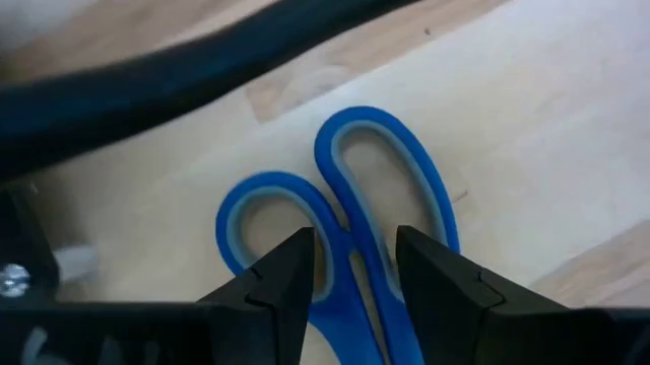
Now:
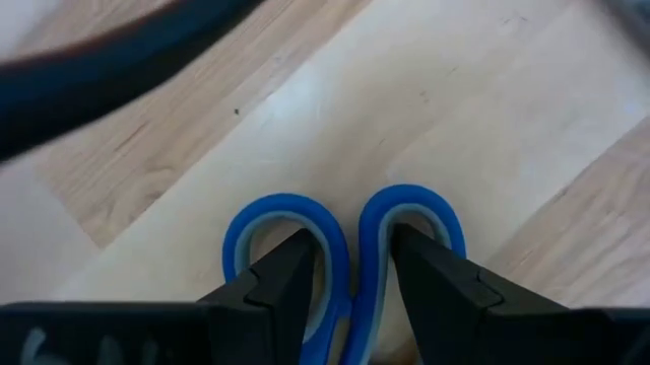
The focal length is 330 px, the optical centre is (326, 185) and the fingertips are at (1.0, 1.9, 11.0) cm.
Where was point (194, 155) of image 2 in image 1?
[381, 58]
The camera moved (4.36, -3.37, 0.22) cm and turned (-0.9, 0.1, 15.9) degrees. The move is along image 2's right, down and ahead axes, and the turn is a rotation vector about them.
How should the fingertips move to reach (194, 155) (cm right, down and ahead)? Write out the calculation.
Same point in image 1: (381, 58)
Lens distortion: small
Corrected for the turn = (381, 58) rotated by (0.9, -0.1, -15.9) degrees = (343, 42)
Shift in x = 343 - 194 = 149 px
Pixels from centre = 343 - 326 = 17 px
Depth = (focal length * move right - pixels from centre * move ahead) / shift = (330 * 4.36 - 17 * 0.22) / 149 = (1438.8 - 3.74) / 149 = 1435.06 / 149 = 9.6 cm
Right of the camera = (x - centre x) * depth / focal length = (194 - 326) * 9.6 / 330 = -3.8 cm
Down from the camera = (y - centre y) * depth / focal length = (155 - 185) * 9.6 / 330 = -0.9 cm
Offset = (right, down, depth) - fingertips = (-3.8, -0.9, 9.6) - (1.0, 1.9, 11.0) = (-4.8, -2.8, -1.4) cm
Between the fingers? no
